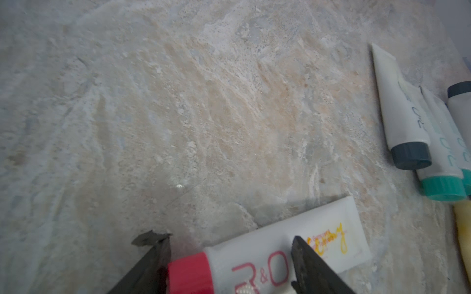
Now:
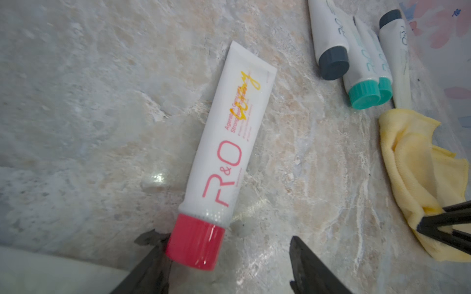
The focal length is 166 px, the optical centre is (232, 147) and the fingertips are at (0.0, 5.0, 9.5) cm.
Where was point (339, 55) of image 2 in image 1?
[421, 153]
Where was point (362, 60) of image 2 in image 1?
[442, 152]
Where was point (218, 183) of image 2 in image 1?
out of view
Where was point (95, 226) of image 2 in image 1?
out of view
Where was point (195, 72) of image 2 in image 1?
[281, 175]
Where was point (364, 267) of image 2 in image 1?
out of view
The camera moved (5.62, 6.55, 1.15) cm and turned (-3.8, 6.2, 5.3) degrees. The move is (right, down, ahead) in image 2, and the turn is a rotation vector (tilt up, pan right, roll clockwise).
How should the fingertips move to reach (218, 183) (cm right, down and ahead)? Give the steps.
In image 1: out of view, so can't triangulate
Estimated depth ≈ 10.1 cm
Right of the camera ≈ -0.9 cm
Down from the camera ≈ 2.0 cm
Offset = (right, down, depth) - fingertips = (-0.9, 2.0, 10.1) - (0.0, 5.0, 9.5) = (-0.9, -3.0, 0.6) cm
Between the fingers? no
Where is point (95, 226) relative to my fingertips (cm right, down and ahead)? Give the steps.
In image 1: out of view, so can't triangulate
Estimated depth ≈ 8.6 cm
Right of the camera ≈ -7.2 cm
Down from the camera ≈ 3.9 cm
Offset = (right, down, depth) - fingertips = (-7.2, 3.9, 8.6) - (0.0, 5.0, 9.5) = (-7.2, -1.1, -0.9) cm
Between the fingers? no
